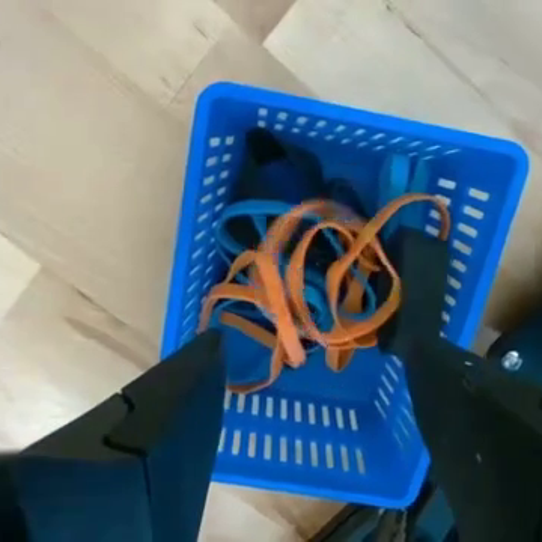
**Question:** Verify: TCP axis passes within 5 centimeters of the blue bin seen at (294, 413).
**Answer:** No.

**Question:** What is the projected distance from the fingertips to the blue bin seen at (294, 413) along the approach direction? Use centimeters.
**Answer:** 10.5

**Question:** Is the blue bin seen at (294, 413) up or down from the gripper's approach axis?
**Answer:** down

